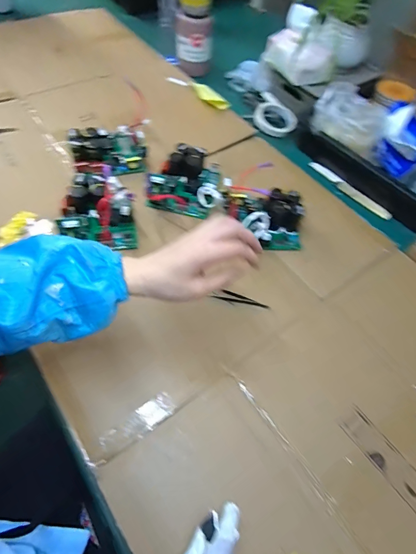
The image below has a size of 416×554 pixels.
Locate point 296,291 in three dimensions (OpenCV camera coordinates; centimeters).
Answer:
(14.7, 2.5, 55.5)

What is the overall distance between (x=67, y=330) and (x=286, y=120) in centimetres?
75.5

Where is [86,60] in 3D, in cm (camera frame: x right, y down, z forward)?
(-32.3, -57.5, 89.3)

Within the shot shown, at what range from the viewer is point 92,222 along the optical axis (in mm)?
600

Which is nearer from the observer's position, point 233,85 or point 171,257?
point 171,257

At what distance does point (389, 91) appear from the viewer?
2.464 feet

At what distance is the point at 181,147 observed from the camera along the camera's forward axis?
66.2cm

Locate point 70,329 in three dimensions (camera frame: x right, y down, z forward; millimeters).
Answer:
(-146, 56, 361)

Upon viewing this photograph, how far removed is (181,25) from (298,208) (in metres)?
0.65

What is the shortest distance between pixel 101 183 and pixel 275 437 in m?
0.48

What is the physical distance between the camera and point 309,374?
48.7 centimetres

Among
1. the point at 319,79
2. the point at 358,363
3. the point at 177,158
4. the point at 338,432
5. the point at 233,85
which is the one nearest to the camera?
the point at 338,432

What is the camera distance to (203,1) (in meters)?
0.81

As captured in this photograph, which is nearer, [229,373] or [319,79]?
[229,373]

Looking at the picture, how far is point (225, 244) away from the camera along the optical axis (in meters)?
0.35

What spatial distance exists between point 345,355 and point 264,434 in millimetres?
169

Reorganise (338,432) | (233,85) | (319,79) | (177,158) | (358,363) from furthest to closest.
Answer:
1. (233,85)
2. (319,79)
3. (177,158)
4. (358,363)
5. (338,432)

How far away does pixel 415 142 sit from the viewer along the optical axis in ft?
2.05

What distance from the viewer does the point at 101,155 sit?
2.177ft

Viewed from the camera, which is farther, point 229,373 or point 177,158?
point 177,158

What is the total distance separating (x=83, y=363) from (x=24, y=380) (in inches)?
33.21

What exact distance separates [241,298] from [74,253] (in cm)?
28.1

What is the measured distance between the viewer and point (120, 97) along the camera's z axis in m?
0.81
